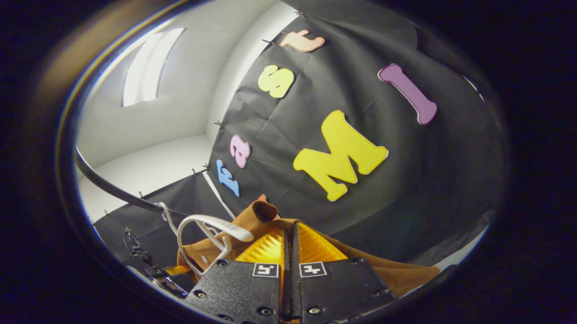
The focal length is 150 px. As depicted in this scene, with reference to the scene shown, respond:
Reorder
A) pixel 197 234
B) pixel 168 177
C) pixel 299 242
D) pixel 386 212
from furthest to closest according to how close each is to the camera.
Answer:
pixel 168 177
pixel 197 234
pixel 386 212
pixel 299 242

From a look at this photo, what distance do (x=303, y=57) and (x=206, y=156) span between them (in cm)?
211.2

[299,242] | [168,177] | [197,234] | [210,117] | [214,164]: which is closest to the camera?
[299,242]

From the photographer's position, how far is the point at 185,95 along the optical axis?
1416mm

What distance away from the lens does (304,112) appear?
609mm

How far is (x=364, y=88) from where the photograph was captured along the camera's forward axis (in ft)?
1.387

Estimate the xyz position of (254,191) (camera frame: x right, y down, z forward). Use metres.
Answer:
(-0.235, 0.198, 0.933)

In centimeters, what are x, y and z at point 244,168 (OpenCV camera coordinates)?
(-31.5, 2.2, 96.5)

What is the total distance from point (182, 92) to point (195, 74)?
1.129ft

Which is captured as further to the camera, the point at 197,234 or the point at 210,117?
the point at 210,117

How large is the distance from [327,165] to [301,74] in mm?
511

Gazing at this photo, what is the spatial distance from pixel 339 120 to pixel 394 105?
0.758ft

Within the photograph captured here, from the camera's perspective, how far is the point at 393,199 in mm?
443

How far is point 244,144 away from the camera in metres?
0.912

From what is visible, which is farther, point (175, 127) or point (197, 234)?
point (175, 127)

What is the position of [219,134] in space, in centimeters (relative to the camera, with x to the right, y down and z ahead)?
(-59.7, -29.6, 111.1)

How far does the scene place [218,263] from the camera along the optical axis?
6.2 cm

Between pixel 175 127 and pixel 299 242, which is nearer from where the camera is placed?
pixel 299 242

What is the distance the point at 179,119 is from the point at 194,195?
154.0cm

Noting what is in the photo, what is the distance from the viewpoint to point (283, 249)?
9.3 cm

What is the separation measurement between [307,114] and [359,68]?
33.8 cm

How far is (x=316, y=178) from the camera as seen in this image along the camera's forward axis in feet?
2.065

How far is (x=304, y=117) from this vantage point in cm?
61.5
